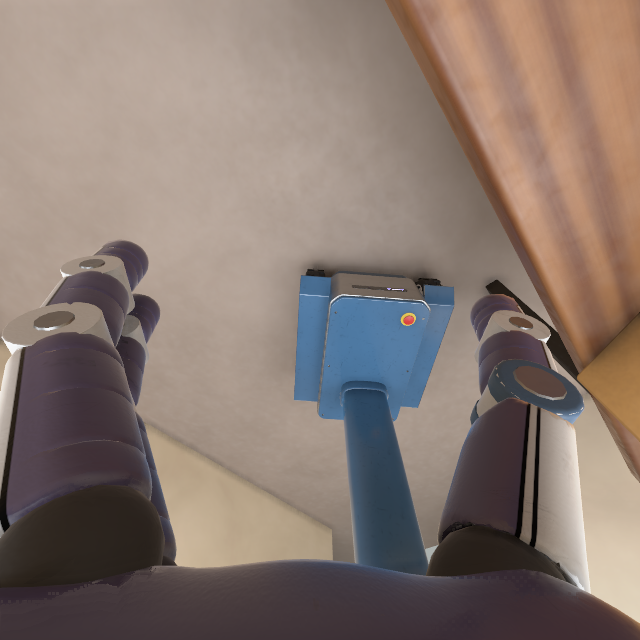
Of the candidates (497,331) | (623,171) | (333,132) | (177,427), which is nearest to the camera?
(497,331)

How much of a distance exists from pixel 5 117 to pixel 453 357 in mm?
1799

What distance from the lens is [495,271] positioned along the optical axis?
1.17 m

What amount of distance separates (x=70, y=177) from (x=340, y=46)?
927 millimetres

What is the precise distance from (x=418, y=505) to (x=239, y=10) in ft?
8.60

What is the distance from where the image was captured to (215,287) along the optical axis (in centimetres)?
120.8

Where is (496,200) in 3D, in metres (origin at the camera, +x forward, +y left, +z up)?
(0.334, -0.194, 0.131)

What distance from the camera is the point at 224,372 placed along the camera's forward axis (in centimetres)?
145.1

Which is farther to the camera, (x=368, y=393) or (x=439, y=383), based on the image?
(x=439, y=383)

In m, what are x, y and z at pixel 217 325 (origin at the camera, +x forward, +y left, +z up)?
(1.306, 0.439, -0.024)

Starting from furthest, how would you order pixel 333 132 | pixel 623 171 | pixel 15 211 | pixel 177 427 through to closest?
pixel 177 427, pixel 15 211, pixel 333 132, pixel 623 171

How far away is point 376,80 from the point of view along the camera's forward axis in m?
0.86

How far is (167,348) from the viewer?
1.37m

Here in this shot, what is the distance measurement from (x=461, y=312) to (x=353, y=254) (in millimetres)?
527

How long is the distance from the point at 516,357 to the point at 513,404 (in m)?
0.02

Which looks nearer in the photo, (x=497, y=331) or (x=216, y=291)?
(x=497, y=331)

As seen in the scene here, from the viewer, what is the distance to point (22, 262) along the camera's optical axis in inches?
45.41

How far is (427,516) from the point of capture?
7.190 ft

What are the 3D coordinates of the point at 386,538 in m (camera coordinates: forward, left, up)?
(0.683, -0.149, -0.490)

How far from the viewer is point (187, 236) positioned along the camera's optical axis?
1.10 meters

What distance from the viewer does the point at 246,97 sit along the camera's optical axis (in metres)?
0.88

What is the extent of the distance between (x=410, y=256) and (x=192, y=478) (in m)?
1.61

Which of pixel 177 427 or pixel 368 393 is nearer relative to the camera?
pixel 368 393
